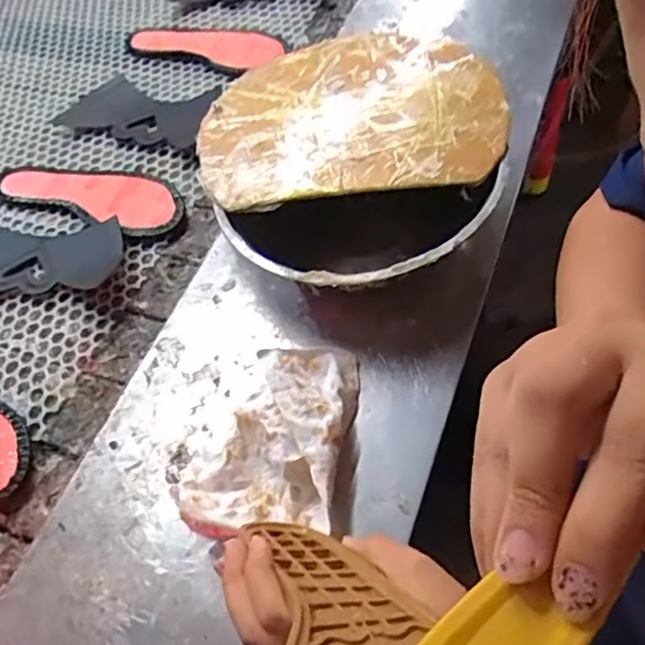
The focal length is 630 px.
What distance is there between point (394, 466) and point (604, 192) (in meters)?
0.227

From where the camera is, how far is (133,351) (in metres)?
0.526

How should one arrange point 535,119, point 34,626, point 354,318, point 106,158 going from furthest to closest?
point 106,158 > point 535,119 > point 354,318 > point 34,626

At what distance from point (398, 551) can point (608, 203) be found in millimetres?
252

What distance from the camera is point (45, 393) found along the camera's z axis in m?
0.511

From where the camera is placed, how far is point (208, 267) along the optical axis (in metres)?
0.529

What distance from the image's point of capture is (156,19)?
0.805m

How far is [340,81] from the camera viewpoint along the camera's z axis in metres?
0.530

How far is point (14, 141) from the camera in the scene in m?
0.712

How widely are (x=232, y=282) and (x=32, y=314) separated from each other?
0.191 metres

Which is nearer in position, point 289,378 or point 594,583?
point 594,583

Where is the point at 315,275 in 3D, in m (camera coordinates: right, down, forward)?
(-0.004, -0.032, 0.423)

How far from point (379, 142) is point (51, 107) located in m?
0.460

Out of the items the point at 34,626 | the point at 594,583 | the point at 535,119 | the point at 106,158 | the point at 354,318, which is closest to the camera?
the point at 594,583

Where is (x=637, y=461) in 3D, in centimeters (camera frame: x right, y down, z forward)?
(8.3, 3.7, 16.5)

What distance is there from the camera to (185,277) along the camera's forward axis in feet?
1.846

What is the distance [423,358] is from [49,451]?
0.973ft

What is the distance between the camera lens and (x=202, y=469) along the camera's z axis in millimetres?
415

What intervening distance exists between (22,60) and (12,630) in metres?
0.696

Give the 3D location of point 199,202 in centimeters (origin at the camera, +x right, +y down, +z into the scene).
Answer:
(-11.9, -11.7, 61.0)

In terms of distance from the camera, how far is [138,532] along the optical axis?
16.10 inches

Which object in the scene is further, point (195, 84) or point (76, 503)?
point (195, 84)

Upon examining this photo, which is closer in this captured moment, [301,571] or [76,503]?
[301,571]
